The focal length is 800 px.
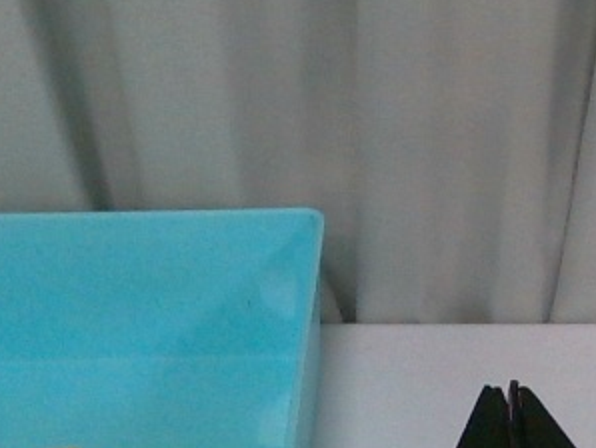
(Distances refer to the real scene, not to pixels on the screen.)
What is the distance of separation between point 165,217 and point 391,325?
16.4cm

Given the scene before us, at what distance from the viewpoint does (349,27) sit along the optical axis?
416 mm

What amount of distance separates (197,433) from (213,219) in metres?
0.118

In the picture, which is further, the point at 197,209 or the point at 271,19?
the point at 197,209

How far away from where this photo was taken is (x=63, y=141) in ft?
1.506

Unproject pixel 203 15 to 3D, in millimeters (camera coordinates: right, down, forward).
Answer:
(-46, -105, 411)

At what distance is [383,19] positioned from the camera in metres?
0.395

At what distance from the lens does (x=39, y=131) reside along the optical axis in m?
0.456

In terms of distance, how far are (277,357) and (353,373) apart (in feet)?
0.158

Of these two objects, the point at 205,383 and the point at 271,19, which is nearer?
the point at 271,19

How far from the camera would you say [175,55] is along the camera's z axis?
1.399ft

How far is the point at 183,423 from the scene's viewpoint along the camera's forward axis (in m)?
0.459

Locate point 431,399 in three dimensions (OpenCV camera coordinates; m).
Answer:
(0.078, 0.102, 0.459)

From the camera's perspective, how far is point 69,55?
0.448 metres

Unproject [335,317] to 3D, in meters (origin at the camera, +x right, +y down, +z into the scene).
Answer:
(0.025, 0.061, 0.527)

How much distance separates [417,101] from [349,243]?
0.111 metres

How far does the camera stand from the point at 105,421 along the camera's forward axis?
467mm

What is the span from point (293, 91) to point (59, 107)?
0.126 metres

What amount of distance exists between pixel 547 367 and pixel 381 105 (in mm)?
191

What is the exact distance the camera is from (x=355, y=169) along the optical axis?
0.462 metres

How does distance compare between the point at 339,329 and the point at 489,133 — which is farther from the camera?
the point at 339,329
